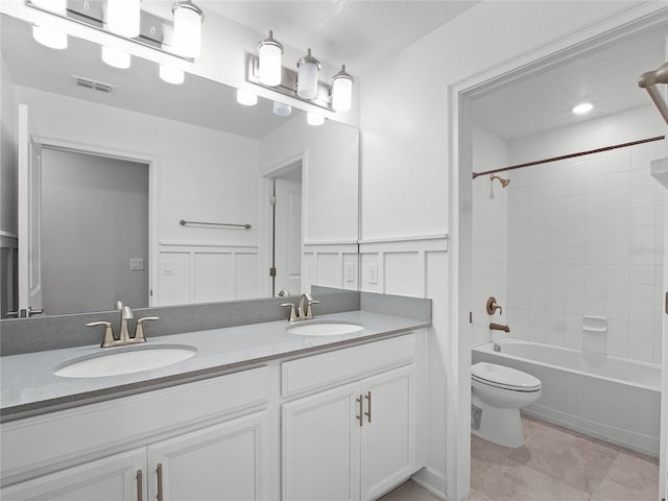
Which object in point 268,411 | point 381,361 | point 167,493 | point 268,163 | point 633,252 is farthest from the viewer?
point 633,252

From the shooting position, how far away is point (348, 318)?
1.89 meters

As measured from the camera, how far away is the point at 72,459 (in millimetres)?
852

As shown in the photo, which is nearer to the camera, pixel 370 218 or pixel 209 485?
pixel 209 485

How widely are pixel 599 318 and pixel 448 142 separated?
2.20 meters

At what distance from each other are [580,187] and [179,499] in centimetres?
343

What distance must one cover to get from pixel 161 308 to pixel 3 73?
38.5 inches

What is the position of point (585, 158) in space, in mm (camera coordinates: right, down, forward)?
(2128, -783, 2840)

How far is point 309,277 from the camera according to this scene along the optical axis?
2.04m

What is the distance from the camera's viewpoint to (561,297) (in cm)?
296

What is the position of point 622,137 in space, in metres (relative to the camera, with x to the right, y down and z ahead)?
(2.26, -0.89, 2.62)

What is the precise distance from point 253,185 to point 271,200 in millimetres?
148

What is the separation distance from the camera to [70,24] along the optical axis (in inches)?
49.5

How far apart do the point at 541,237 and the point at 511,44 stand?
2.13 metres

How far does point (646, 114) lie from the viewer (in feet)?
8.23

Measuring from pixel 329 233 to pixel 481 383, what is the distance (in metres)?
1.43

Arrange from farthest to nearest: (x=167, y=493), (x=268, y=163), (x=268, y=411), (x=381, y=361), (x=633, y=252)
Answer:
(x=633, y=252) > (x=268, y=163) > (x=381, y=361) > (x=268, y=411) > (x=167, y=493)

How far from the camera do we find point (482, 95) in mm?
1678

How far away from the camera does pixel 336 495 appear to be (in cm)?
138

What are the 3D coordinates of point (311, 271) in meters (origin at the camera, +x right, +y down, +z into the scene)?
(-0.14, 0.13, 2.05)

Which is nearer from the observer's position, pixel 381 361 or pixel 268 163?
pixel 381 361

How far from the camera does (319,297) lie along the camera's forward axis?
2008 mm

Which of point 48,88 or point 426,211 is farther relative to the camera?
point 426,211
